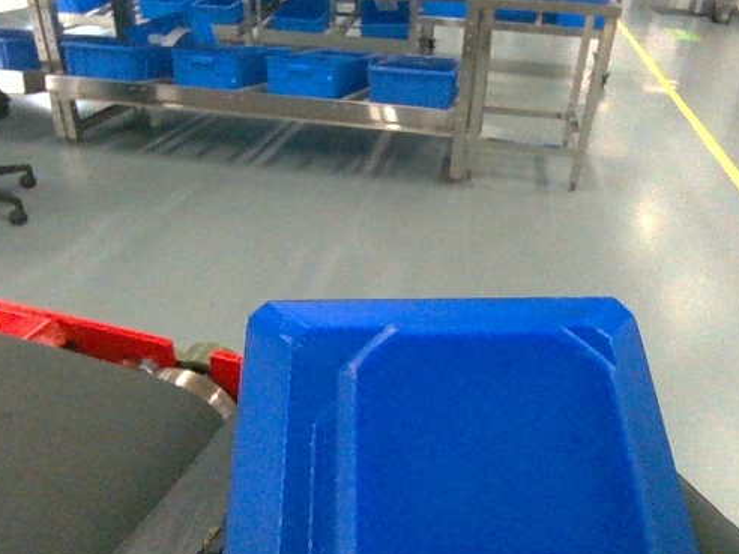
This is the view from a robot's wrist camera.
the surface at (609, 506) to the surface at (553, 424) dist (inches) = 0.4
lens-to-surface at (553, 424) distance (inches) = 2.5
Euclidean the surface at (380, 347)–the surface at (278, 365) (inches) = 0.4
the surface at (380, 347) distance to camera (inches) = 2.5
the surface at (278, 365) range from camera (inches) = 2.6
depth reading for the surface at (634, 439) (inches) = 2.5
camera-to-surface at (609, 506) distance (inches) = 2.4
